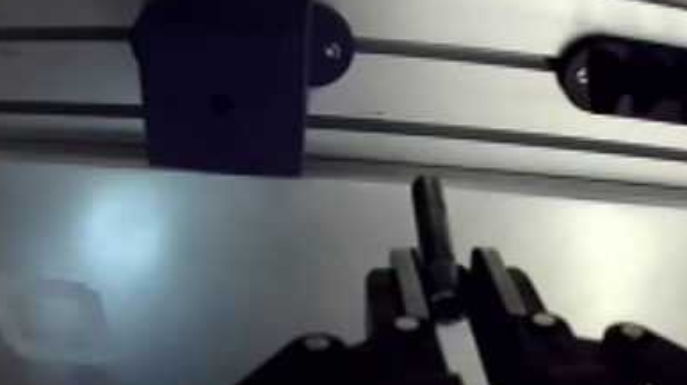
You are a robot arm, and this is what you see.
Operator: Point to a dark block, then give the depth in centimeters. Write n/a for anything that's not in the picture.
Robot: (225, 70), 29.2 centimeters
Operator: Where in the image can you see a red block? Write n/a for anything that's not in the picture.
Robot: n/a
